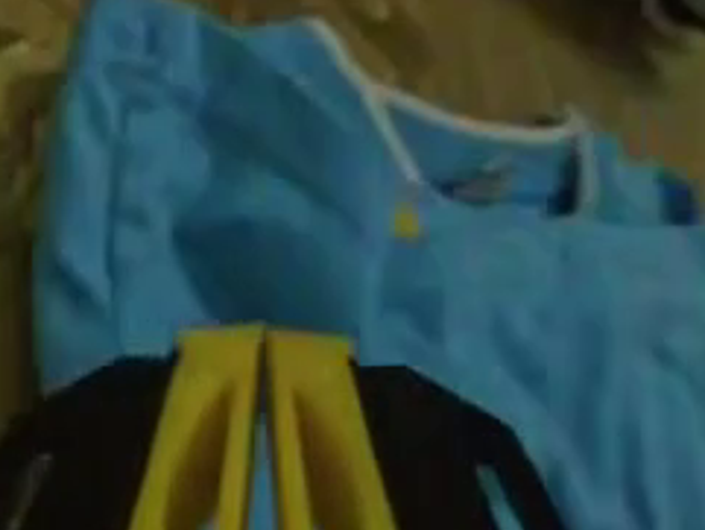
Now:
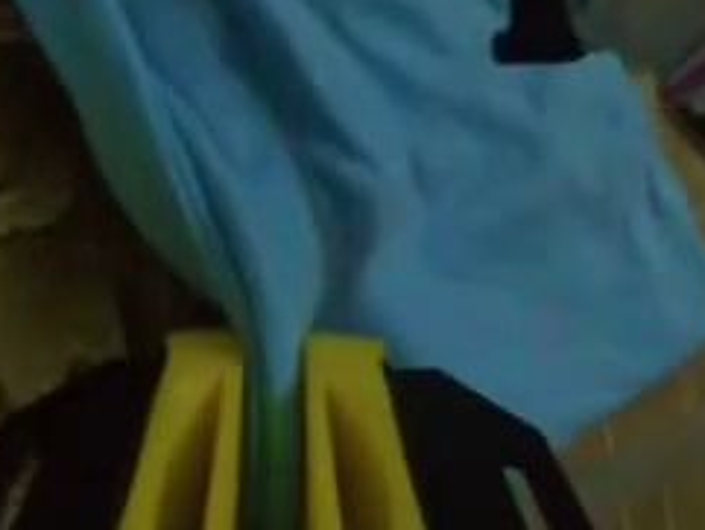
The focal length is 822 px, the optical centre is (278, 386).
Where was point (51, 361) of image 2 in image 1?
out of view
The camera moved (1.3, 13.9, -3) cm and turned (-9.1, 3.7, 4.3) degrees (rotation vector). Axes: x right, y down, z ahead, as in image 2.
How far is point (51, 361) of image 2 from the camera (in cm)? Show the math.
In image 1: out of view, so can't triangulate
Depth ≈ 25.4 cm
